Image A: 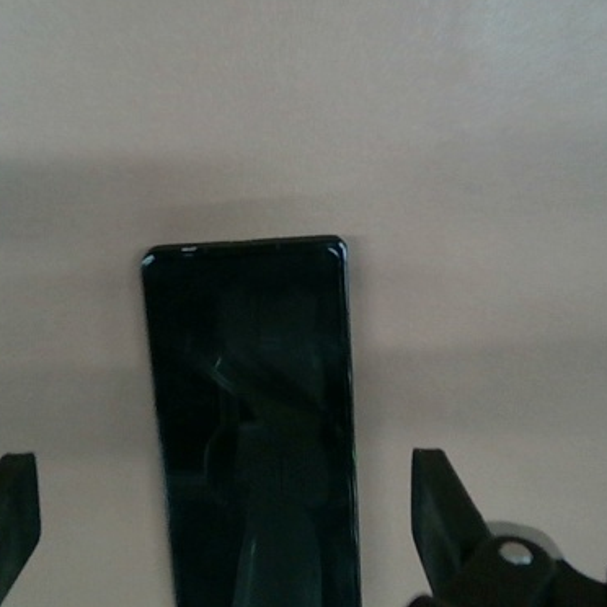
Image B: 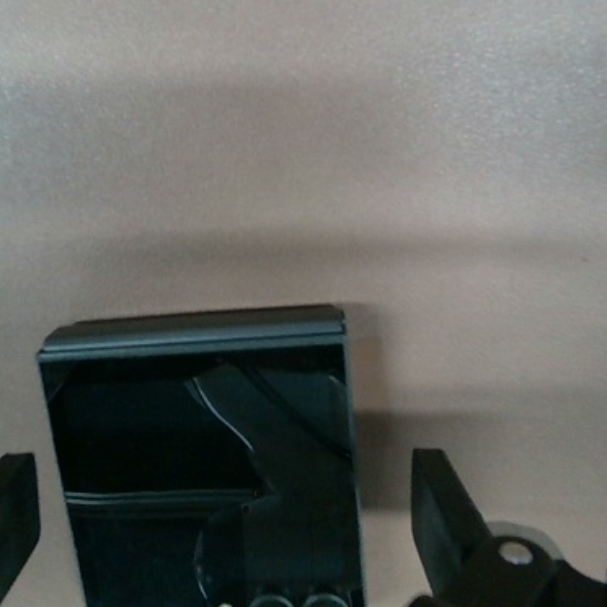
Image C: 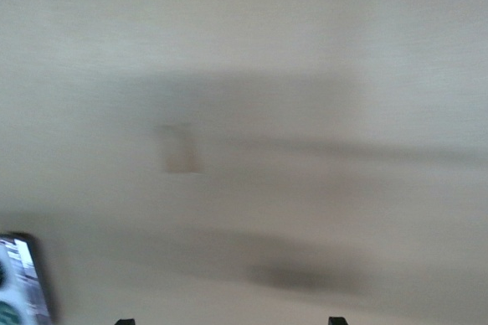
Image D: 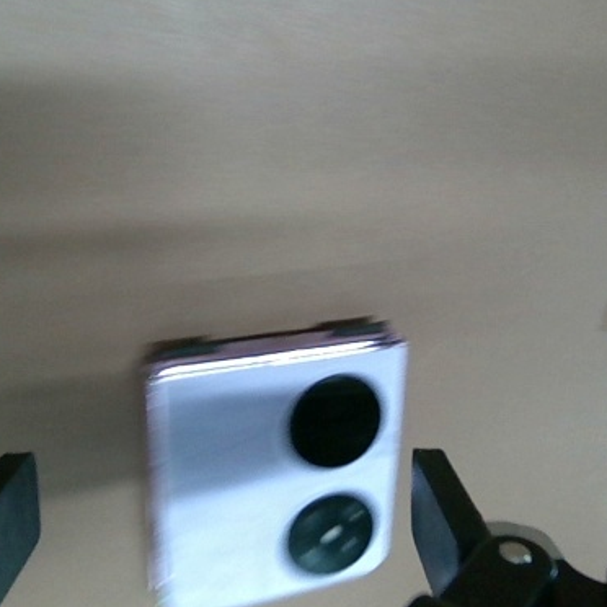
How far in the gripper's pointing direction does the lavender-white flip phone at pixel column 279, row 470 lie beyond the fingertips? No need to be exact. 24 millimetres
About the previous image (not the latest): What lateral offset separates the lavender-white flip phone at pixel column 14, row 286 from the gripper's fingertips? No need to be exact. Left: 167 millimetres
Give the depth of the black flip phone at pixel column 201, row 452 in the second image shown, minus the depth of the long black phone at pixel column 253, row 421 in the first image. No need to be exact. -87 millimetres
